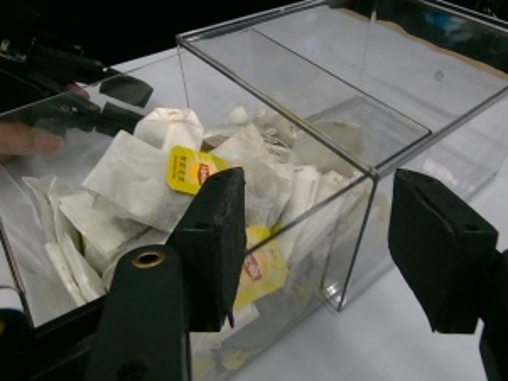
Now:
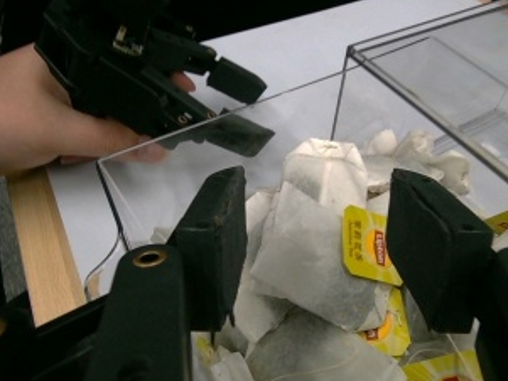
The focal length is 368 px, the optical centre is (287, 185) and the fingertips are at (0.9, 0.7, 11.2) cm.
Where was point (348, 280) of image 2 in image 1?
[171, 195]
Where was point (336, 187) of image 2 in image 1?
[176, 140]
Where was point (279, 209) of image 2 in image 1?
[112, 147]
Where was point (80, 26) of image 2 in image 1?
out of view
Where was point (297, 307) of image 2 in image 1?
[138, 224]
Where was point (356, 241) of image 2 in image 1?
[180, 169]
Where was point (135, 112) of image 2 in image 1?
[23, 105]
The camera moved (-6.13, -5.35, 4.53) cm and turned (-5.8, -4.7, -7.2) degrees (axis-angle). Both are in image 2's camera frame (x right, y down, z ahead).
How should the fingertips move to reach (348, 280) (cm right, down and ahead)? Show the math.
In image 1: (171, 195)
Lens distortion: small
With the camera's turn undone = (171, 195) rotated by (5.8, 4.7, 7.2) degrees = (205, 145)
Disparity in x = 205 - 348 = -143 px
Pixels from centre = 205 - 287 = -82 px
Depth = (focal length * move right - pixels from centre * move ahead) / disparity = (368 * (-6.13) - (-82) * 4.53) / (-143) = (-2255.84 - (-371.46)) / (-143) = -1884.38 / (-143) = 13.2 cm
Right of the camera = (x - centre x) * depth / focal length = (348 - 287) * 13.2 / 368 = 2.2 cm
Down from the camera = (y - centre y) * depth / focal length = (280 - 185) * 13.2 / 368 = 3.4 cm
Offset = (right, down, depth) - fingertips = (2.2, 3.4, 13.2) - (0.9, 0.7, 11.2) = (1.3, 2.7, 2.0) cm
Between the fingers? no
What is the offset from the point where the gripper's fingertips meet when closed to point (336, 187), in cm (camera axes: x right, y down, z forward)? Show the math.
In image 1: (176, 140)
Lens distortion: small
With the camera's turn undone = (176, 140) rotated by (5.8, 4.7, 7.2) degrees = (215, 91)
Disparity in x = 215 - 336 = -121 px
Pixels from centre = 215 - 287 = -72 px
Depth = (focal length * move right - pixels from centre * move ahead) / disparity = (368 * (-6.13) - (-72) * 4.53) / (-121) = (-2255.84 - (-326.16)) / (-121) = -1929.68 / (-121) = 15.9 cm
Right of the camera = (x - centre x) * depth / focal length = (336 - 287) * 15.9 / 368 = 2.1 cm
Down from the camera = (y - centre y) * depth / focal length = (187 - 185) * 15.9 / 368 = 0.1 cm
Offset = (right, down, depth) - fingertips = (2.1, 0.1, 15.9) - (0.9, 0.7, 11.2) = (1.2, -0.6, 4.7) cm
Between the fingers? no
